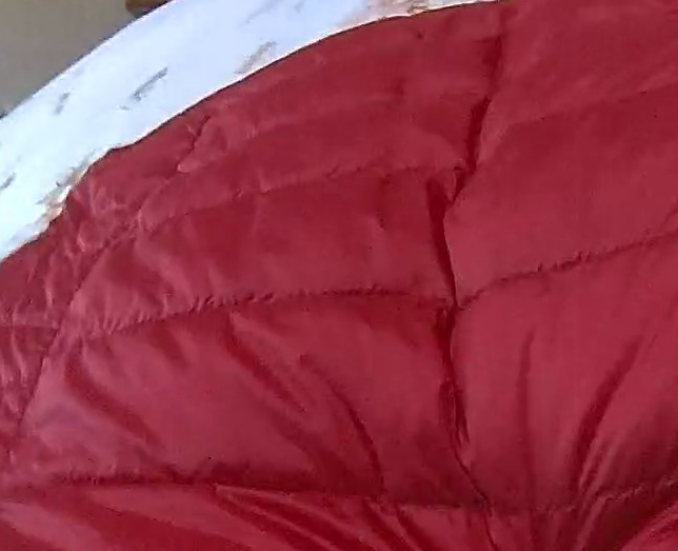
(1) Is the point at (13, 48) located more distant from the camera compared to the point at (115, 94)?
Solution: Yes
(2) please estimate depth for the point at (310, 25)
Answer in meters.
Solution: 0.556 meters
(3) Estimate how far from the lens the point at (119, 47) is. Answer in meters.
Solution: 0.843 meters
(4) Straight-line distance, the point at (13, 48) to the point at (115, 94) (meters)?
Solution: 1.124 meters
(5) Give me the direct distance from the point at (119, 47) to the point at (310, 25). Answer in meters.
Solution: 0.371 meters
